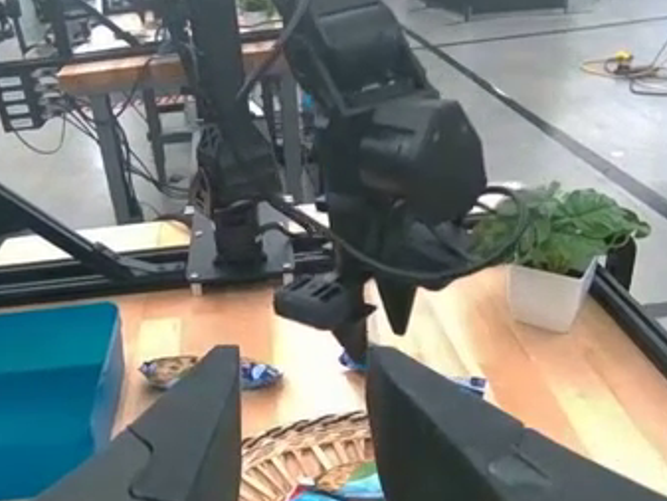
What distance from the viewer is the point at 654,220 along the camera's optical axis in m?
2.664

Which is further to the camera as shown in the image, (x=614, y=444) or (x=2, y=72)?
(x=2, y=72)

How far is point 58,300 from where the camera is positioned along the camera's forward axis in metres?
0.731

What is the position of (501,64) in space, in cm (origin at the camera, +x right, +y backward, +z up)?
(115.3, -470.1, 130.3)

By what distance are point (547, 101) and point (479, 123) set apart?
1.596ft

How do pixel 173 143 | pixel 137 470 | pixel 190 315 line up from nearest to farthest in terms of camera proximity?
pixel 137 470
pixel 190 315
pixel 173 143

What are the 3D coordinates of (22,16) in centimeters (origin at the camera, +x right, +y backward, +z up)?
(-101.3, -197.4, 76.3)

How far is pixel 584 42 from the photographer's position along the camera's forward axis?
4.944 m

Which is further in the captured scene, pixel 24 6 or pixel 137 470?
pixel 24 6

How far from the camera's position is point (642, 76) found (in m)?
4.224

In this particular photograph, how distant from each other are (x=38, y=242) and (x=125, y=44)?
52.09 inches

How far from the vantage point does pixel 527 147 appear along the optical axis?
11.085 feet

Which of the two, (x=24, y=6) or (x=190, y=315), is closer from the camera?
(x=190, y=315)

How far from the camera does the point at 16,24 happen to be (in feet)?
6.463

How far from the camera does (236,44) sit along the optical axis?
635mm

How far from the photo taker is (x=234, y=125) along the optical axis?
662mm

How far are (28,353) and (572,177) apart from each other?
2.831 meters

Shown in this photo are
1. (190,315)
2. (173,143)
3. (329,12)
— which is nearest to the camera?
(329,12)

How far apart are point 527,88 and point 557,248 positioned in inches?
153.91

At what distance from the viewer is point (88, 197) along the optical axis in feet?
8.593

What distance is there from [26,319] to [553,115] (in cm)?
359.3

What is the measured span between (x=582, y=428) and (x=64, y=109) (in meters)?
1.844

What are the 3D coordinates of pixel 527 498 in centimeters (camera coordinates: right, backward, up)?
(1.8, -6.2, -2.3)
